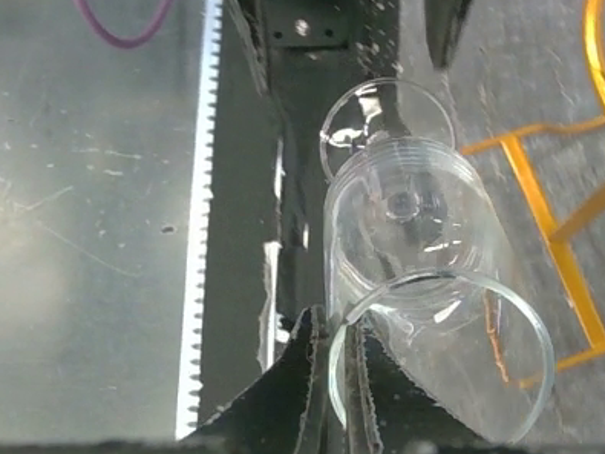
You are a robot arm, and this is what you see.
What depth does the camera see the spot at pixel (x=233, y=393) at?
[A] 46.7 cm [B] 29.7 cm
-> [A]
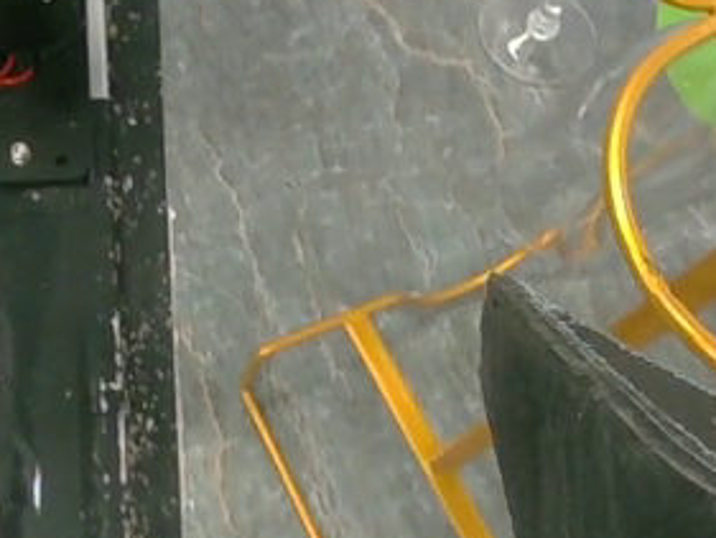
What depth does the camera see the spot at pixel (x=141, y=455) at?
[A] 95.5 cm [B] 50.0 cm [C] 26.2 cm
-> [B]
